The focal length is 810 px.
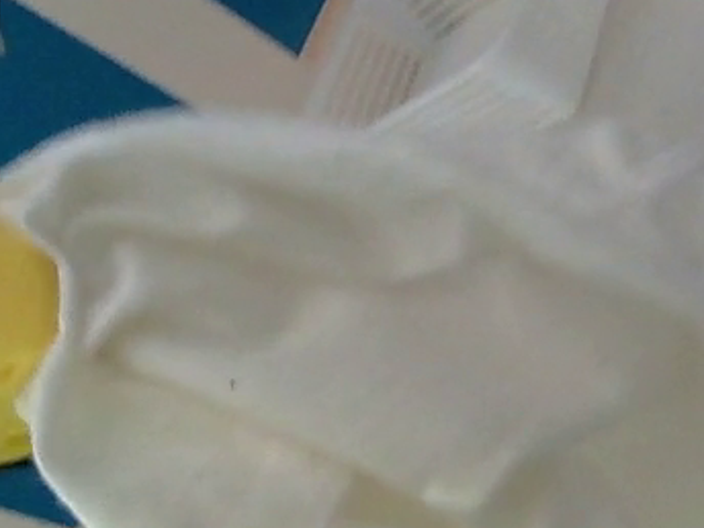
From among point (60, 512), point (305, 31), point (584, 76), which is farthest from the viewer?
point (305, 31)

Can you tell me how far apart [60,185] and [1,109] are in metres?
0.68

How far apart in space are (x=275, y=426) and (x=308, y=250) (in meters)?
0.03

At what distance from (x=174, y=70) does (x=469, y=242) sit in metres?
0.74

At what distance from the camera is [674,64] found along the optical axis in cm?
53.3

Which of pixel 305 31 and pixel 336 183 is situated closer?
pixel 336 183

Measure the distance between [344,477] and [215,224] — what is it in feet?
0.15

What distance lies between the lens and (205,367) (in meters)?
0.13

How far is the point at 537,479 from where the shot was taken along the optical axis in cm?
12.8

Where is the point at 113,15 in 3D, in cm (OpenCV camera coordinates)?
(-21.7, -22.7, 80.0)

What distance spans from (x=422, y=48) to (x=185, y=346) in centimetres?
80.5

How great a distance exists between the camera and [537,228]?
12.5 cm

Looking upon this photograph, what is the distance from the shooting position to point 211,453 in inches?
5.12

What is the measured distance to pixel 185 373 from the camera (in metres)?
0.13

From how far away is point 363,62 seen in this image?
34.11 inches

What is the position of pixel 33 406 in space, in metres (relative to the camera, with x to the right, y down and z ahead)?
(-0.048, 0.022, 0.127)

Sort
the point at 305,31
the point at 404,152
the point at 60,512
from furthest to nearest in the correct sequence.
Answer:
the point at 305,31, the point at 60,512, the point at 404,152

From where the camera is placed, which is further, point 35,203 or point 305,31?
point 305,31

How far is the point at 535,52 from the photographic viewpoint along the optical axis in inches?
21.90

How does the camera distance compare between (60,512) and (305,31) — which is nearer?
(60,512)

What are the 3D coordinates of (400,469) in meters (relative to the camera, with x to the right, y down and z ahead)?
(0.008, 0.032, 0.125)

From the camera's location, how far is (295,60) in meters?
0.88

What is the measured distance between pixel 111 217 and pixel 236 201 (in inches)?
0.75
